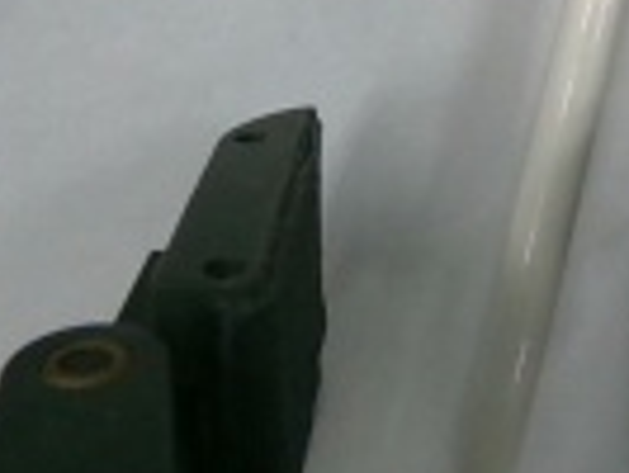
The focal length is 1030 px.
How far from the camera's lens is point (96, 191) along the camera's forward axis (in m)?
0.124

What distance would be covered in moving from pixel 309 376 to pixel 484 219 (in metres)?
0.038

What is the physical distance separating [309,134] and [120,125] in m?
0.037

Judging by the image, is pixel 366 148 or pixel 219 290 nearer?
pixel 219 290

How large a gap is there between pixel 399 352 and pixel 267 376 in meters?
0.052

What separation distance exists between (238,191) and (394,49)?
4.4cm

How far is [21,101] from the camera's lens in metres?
0.124

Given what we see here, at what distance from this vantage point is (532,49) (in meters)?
0.119

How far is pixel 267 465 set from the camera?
7.4cm

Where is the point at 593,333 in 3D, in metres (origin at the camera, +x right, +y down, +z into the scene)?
(0.033, 0.011, 0.121)

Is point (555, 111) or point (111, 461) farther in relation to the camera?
point (555, 111)

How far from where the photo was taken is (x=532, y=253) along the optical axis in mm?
119

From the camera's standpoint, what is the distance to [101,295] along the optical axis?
0.411 feet

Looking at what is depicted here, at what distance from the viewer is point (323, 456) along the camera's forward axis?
0.408 ft

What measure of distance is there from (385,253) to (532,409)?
0.99 inches

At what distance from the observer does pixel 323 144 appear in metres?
0.121

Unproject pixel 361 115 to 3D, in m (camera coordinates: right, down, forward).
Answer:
(0.006, -0.014, 0.121)

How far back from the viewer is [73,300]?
0.125 metres

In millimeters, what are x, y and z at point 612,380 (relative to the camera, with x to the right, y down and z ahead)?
(35, 17, 121)

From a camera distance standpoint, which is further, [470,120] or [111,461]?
[470,120]
